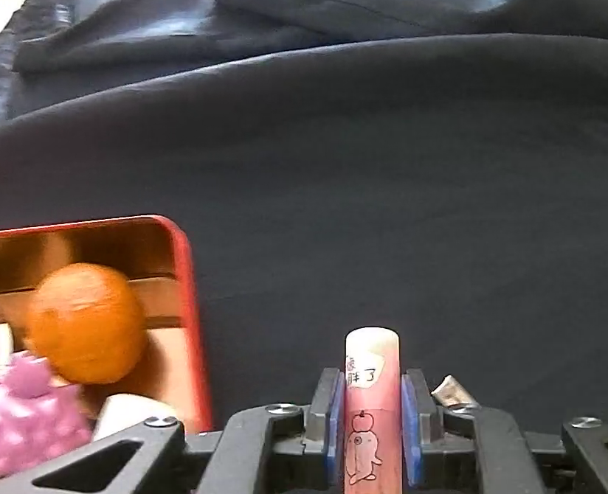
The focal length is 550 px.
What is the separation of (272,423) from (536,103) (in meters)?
0.34

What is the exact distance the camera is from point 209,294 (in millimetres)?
281

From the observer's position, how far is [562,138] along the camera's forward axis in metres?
0.36

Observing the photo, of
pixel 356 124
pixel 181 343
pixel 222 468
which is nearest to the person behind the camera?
pixel 222 468

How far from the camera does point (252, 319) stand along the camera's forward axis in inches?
10.85

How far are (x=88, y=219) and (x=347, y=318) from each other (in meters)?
0.15

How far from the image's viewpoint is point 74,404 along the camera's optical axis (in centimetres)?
20.1

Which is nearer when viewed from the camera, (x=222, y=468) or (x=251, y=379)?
(x=222, y=468)

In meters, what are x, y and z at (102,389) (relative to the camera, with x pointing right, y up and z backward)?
(-0.089, -0.061, -0.224)

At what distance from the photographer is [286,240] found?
30.2cm

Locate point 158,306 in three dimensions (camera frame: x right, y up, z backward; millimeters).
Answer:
(-71, -29, -262)

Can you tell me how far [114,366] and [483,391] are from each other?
17.7cm

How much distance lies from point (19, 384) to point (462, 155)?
0.28m

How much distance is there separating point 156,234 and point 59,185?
0.11 m

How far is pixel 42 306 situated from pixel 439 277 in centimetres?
20.3

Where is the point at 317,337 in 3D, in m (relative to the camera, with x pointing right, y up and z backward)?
(0.006, -0.045, -0.274)

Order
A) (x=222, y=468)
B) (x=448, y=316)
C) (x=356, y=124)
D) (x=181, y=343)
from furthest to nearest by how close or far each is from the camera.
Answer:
(x=356, y=124) → (x=448, y=316) → (x=181, y=343) → (x=222, y=468)

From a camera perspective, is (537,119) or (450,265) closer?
(450,265)

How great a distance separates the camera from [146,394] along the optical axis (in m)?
0.24

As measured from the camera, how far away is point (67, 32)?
13.87 inches

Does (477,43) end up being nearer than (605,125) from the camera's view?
Yes

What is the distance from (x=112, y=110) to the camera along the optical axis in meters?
0.30

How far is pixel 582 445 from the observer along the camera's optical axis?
79mm
